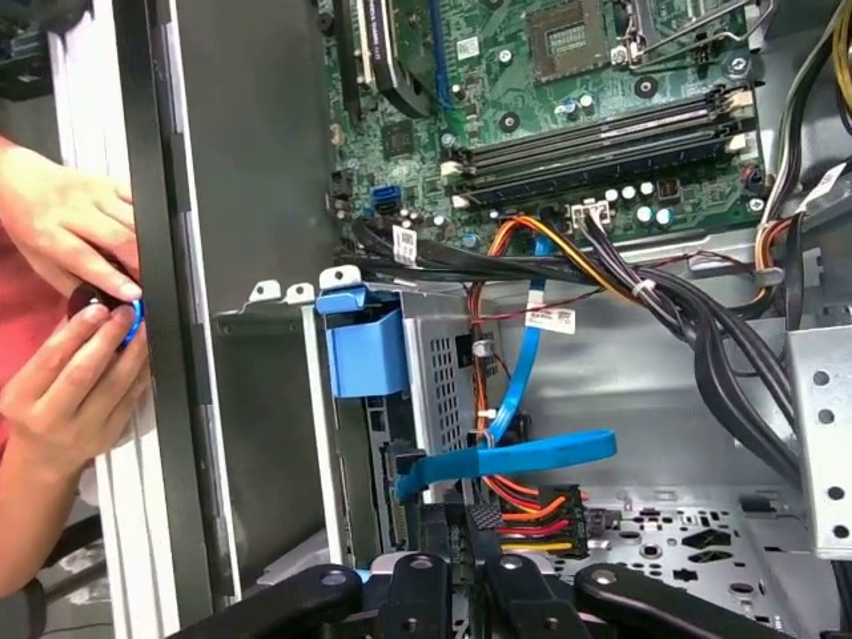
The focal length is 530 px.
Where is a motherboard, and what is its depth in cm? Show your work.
Location: (483, 112)
Opposite edges: (332, 125), (756, 125)
Size in the image = 756 - 332 = 424 px
Real size ≈ 24.5 cm
Depth = focal length × real size / size in the image = 530 × 24.5 / 424 = 30.6 cm
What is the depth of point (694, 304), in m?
0.219
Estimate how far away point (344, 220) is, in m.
0.348
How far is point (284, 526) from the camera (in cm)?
25.4
